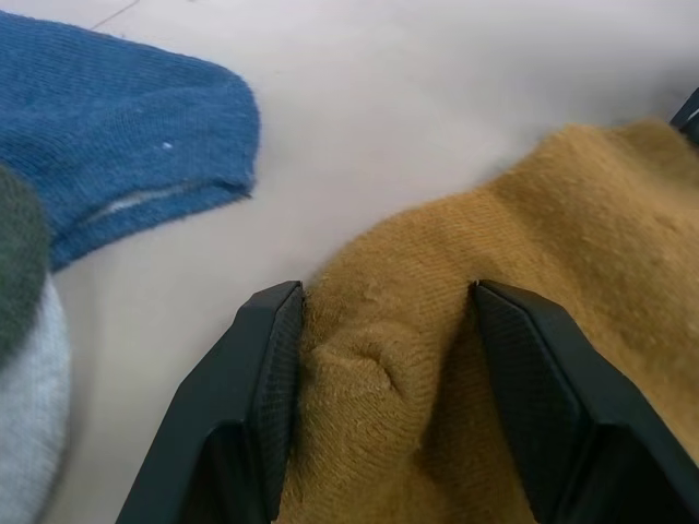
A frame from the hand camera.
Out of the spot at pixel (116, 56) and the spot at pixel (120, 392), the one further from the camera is the spot at pixel (116, 56).
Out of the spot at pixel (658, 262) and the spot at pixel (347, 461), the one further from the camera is the spot at pixel (658, 262).
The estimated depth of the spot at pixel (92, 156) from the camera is twelve centimetres.
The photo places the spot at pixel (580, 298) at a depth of ten centimetres.
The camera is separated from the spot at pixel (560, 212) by ten centimetres.
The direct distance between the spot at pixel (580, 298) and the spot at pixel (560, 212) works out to two centimetres.
